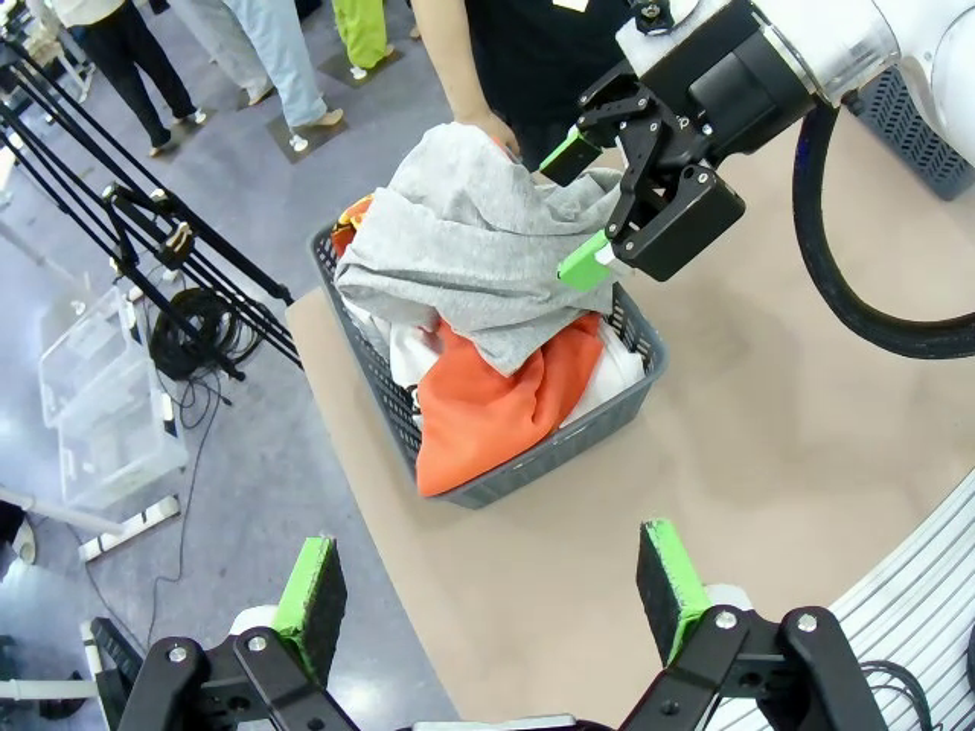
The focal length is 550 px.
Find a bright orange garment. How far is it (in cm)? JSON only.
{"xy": [485, 418], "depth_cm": 38.7}
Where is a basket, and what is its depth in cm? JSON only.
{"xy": [642, 338], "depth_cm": 43.0}
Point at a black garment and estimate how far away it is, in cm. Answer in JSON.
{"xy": [116, 41], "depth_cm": 171.6}
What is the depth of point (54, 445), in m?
1.786
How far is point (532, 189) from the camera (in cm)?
34.4
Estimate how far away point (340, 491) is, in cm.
146.8
